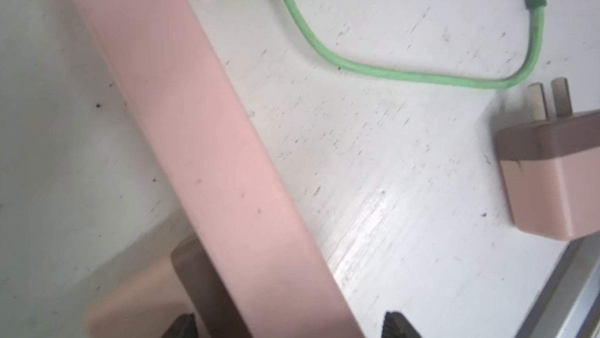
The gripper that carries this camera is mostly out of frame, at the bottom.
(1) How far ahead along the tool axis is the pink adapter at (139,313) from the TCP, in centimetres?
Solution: 0.6 centimetres
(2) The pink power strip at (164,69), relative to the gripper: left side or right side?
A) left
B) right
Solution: A) left
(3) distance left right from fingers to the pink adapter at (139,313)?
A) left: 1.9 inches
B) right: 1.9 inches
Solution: A) left: 1.9 inches
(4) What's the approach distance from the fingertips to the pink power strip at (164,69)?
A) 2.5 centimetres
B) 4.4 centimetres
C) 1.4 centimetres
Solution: A) 2.5 centimetres
